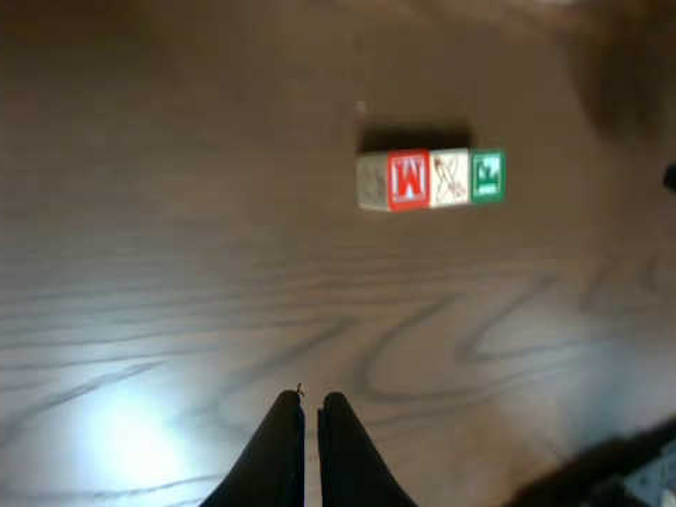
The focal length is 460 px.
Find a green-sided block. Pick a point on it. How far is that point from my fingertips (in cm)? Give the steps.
Where the fingertips would meet: at (307, 416), depth ≈ 9.5 cm
Green-sided block: at (487, 159), depth ≈ 27.5 cm
Ahead = object depth - fingertip depth = 27.5 - 9.5 = 18.0 cm
Right of the fingertips ≈ 10.7 cm
Down from the fingertips ≈ -9.1 cm
Total distance = √(ahead² + right² + down²) = √(18.0² + 10.7² + (-9.1)²) = 22.8 cm
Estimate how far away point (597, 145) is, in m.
0.37
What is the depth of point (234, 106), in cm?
23.1
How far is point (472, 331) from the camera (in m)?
0.34
